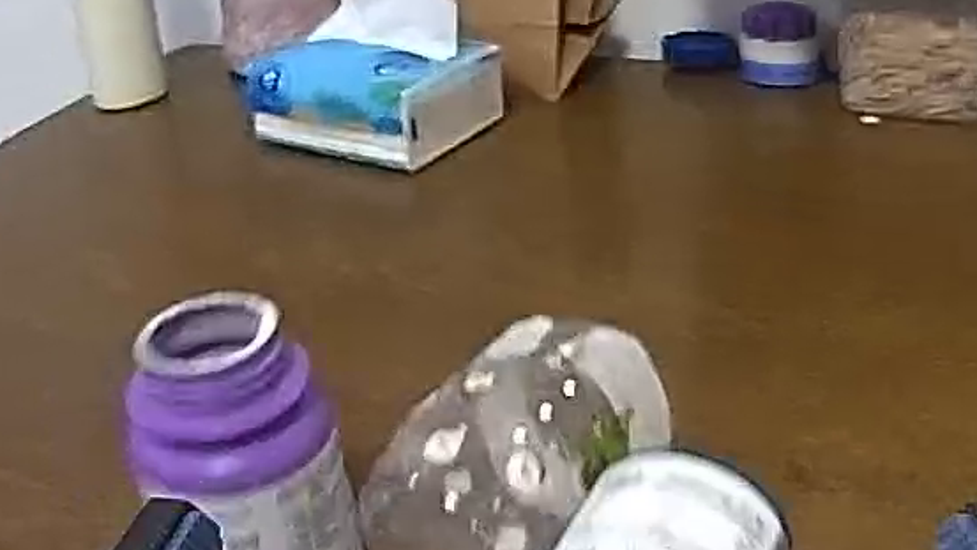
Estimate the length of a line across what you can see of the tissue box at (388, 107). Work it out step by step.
True span: about 16.3 cm
Edges: (251, 109), (502, 106)
Apparent span = sqrt((502 - 251)^2 + (109 - 106)^2) = 251 px
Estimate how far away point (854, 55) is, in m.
0.686
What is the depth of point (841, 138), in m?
0.665
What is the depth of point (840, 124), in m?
0.686
